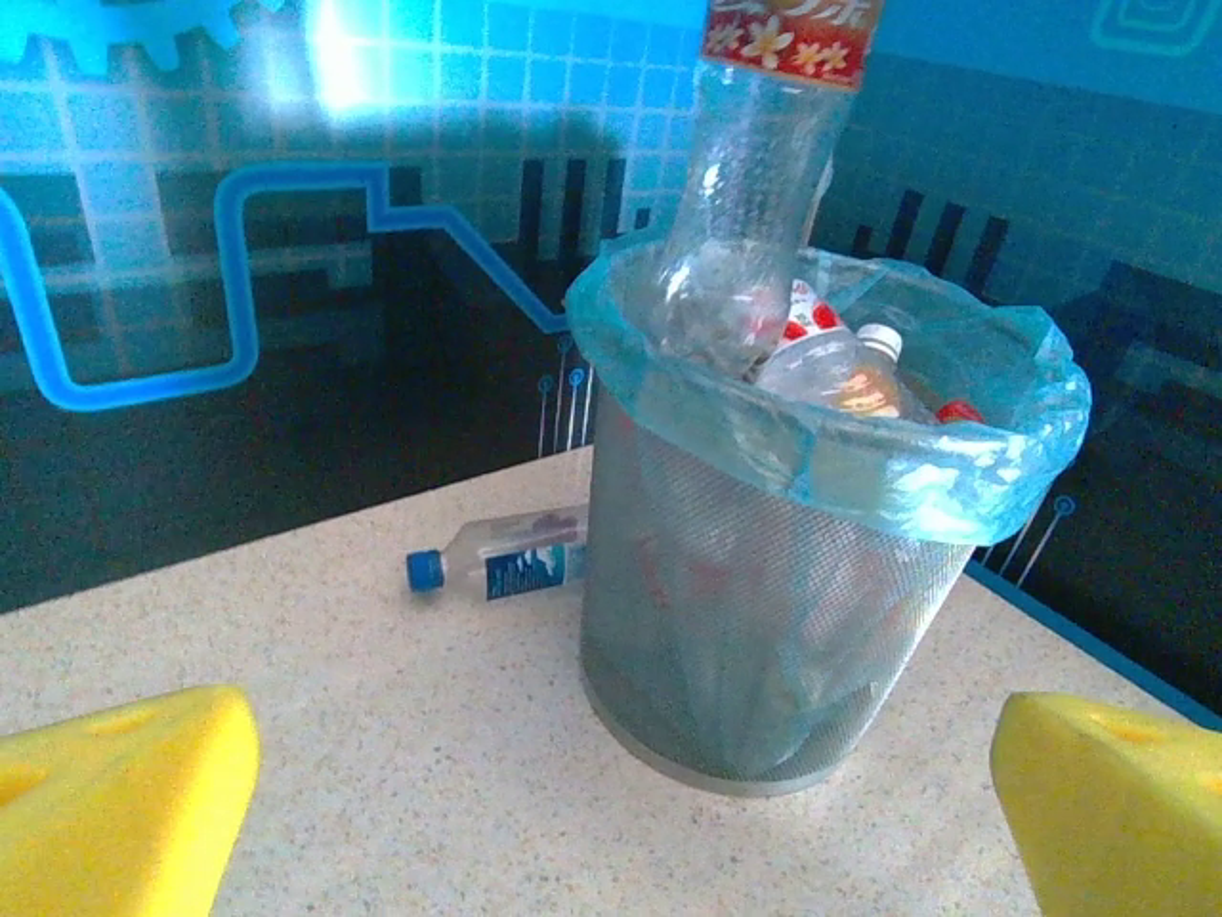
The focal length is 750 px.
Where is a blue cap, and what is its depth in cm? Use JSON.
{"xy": [426, 574], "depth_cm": 55.5}
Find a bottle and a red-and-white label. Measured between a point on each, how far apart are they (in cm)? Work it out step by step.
Bottle: pixel (527, 553), depth ~ 56.4 cm
Red-and-white label: pixel (799, 39), depth ~ 25.8 cm
Gap in the image plane ~ 25.4 cm
Depth gap = 56.4 - 25.8 = 30.6 cm
Total distance = sqrt(gap in the image plane**2 + depth gap**2) = sqrt(25.4**2 + 30.6**2) = 39.8 cm
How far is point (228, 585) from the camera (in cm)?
56.1
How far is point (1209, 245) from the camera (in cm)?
53.7
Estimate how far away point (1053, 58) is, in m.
0.585
